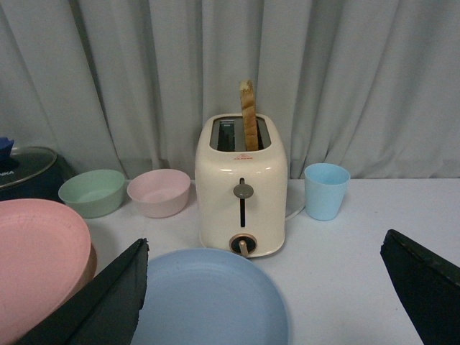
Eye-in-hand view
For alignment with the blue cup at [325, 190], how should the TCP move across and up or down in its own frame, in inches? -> It's 5.8 inches to the right and 7.3 inches down.
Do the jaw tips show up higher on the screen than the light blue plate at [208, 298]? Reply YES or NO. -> YES.
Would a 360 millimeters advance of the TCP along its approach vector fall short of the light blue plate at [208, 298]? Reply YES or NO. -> NO
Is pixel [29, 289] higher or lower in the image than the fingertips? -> Pixel [29, 289] is lower in the image.
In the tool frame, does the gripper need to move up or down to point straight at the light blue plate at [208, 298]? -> Go down.
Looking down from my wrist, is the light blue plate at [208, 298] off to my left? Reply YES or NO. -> YES
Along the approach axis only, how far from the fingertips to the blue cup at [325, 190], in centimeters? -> Close to 32.0 centimeters.
